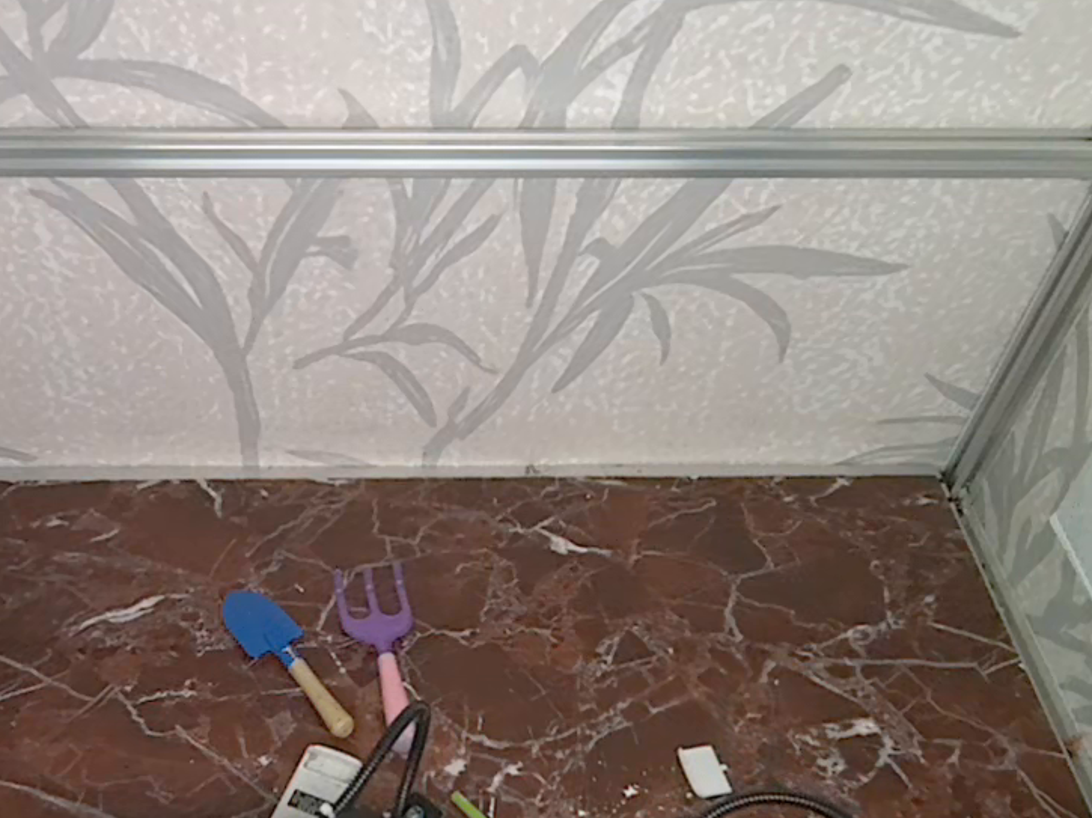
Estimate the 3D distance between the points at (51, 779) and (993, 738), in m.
0.872
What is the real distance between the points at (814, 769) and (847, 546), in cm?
29.2
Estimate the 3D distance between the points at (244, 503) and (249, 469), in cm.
7.2
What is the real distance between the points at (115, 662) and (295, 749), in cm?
20.7
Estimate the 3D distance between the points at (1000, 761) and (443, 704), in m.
0.515
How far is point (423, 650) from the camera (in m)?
1.105
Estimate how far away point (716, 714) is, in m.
1.053
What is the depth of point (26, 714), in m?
1.054
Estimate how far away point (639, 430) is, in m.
1.258
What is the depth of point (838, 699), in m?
1.067
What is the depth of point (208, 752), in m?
1.024
